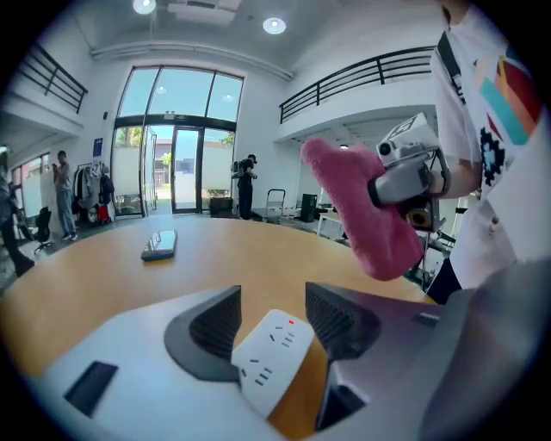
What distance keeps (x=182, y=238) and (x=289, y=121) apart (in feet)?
14.161

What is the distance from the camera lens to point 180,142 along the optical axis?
9.317 ft

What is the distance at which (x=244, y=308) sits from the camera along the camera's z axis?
0.161 metres

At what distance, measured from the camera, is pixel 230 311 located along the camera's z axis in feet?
0.239

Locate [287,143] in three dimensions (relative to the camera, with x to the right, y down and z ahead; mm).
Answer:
(418, -2668, 4053)

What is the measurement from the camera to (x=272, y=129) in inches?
145.72

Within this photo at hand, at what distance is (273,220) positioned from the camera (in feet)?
11.329

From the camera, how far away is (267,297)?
0.186m

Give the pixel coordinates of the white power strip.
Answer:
(271, 357)

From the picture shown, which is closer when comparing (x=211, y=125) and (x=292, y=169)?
(x=211, y=125)

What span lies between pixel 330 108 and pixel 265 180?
2670mm

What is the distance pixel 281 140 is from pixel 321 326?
472.7 centimetres

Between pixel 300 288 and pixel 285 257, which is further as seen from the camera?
pixel 285 257

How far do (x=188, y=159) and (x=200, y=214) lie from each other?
1637mm

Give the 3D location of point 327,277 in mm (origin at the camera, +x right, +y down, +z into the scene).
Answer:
(106, 114, 239)

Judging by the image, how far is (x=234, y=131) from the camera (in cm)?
339.2

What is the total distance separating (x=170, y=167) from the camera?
2.922m
